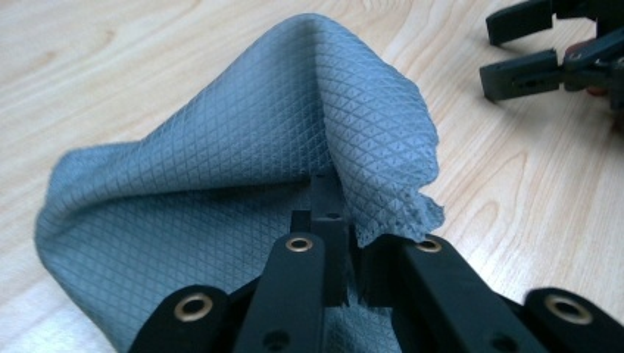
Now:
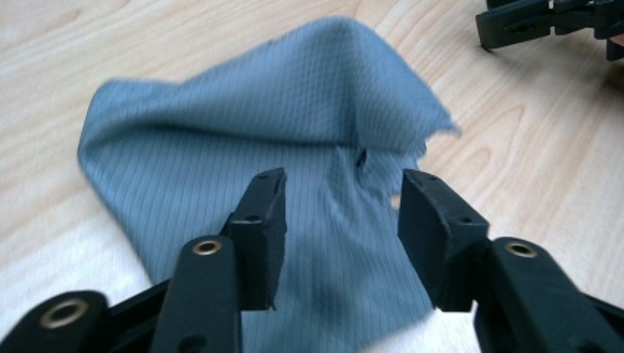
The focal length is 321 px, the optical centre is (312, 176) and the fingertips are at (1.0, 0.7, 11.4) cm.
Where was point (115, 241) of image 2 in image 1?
[91, 340]
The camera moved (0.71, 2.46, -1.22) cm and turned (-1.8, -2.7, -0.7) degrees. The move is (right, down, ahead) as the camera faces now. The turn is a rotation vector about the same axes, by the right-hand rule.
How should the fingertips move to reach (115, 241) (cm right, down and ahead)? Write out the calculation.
In image 1: (91, 340)
Lens distortion: small
Without the rotation = (91, 340) rotated by (1.8, 2.7, 0.7) degrees = (114, 320)
Shift in y = 320 − 241 = 79 px
Pixels from centre = 320 − 176 = 144 px
Depth = (focal length × move down − pixels from centre × move ahead) / shift = (321 × 2.46 − 144 × (-1.22)) / 79 = (789.66 − (-175.68)) / 79 = 965.34 / 79 = 12.2 cm
Right of the camera = (x − centre x) × depth / focal length = (115 − 312) × 12.2 / 321 = -7.5 cm
Down from the camera = (y − centre y) × depth / focal length = (241 − 176) × 12.2 / 321 = 2.5 cm
Offset = (right, down, depth) − fingertips = (-7.5, 2.5, 12.2) − (1.0, 0.7, 11.4) = (-8.5, 1.8, 0.8) cm
If I closed now, would that point be between the fingertips? no
